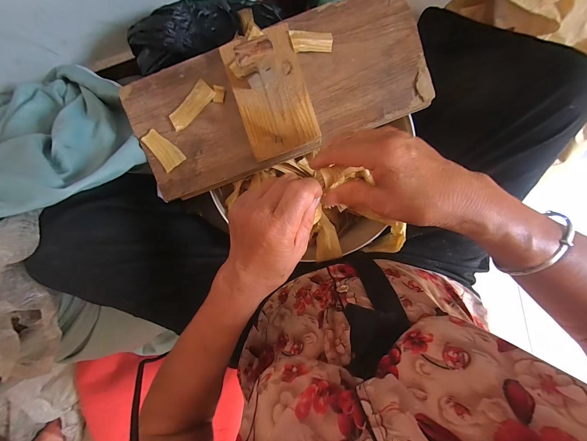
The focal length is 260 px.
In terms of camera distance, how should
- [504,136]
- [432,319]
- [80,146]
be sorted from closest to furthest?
1. [432,319]
2. [504,136]
3. [80,146]

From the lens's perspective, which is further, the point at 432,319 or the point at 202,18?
the point at 202,18

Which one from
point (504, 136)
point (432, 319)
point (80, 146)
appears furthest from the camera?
point (80, 146)

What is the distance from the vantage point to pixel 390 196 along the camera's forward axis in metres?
0.219

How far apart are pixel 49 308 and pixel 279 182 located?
1.037 feet

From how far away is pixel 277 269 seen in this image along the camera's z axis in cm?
23.4

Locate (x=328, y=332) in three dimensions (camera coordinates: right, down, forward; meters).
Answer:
(0.037, 0.118, 0.277)

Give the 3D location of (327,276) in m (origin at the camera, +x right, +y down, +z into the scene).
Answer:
(0.044, 0.074, 0.346)

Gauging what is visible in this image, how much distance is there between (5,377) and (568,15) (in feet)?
2.747

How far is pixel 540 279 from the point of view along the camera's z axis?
0.222 meters

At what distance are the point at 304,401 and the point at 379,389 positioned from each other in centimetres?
5.7

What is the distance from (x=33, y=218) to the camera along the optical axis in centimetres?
29.3

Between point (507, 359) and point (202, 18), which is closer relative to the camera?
point (507, 359)

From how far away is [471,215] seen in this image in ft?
0.669

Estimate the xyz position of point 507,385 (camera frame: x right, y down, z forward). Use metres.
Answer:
(0.135, 0.104, 0.166)

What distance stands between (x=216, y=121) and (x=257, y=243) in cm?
21.6

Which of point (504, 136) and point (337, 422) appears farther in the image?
point (504, 136)

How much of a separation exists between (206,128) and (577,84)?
1.435ft

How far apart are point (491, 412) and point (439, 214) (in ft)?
0.433

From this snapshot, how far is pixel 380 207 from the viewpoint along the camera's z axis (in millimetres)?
227

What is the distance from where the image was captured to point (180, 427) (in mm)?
264

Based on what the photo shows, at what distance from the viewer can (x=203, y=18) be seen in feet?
1.366

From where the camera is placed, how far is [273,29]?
318 mm
